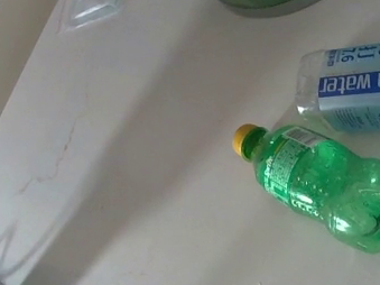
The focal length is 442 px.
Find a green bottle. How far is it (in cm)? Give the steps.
Pixel: (331, 182)
Endpoints: (308, 215), (342, 146)
Span in pixels = √((342 - 308)² + (215 - 146)²) = 77 px
True span ≈ 5.5 cm
Distance from the camera = focal length × true span / span in pixels = 442 × 5.5 / 77 = 31.6 cm
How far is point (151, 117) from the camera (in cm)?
49.9
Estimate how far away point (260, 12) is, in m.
0.451
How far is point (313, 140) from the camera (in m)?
0.320
